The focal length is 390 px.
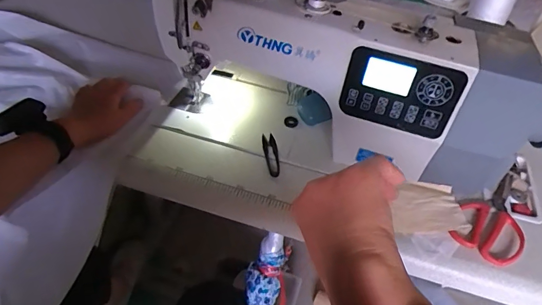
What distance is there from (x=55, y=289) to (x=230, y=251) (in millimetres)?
690

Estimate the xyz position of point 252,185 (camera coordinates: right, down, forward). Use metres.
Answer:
(-0.029, 0.051, 0.615)

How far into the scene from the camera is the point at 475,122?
1.705 ft

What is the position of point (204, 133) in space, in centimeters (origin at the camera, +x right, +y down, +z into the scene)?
(-11.5, -3.2, 68.1)

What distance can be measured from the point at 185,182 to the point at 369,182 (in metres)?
0.39

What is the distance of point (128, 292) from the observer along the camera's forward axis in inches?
44.15

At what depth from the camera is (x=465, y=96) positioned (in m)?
0.50

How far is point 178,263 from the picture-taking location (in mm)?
1266

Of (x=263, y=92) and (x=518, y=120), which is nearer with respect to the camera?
(x=518, y=120)

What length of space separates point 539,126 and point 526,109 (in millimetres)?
32

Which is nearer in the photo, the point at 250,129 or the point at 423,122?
the point at 423,122

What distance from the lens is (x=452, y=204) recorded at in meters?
0.60

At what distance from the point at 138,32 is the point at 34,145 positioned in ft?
2.30

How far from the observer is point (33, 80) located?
0.73m

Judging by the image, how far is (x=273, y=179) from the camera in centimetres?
62.5

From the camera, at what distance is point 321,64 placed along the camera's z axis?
1.797 ft

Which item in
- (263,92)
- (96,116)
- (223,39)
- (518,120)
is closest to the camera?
(518,120)

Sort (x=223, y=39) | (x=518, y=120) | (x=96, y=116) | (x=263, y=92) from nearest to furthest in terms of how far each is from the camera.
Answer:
(x=518, y=120), (x=223, y=39), (x=96, y=116), (x=263, y=92)

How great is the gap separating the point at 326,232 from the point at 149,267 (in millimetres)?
1122

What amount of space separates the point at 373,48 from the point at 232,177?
0.935 feet

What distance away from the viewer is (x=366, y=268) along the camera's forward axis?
0.811ft

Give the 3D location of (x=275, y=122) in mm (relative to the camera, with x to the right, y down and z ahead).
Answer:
(9, -54, 720)
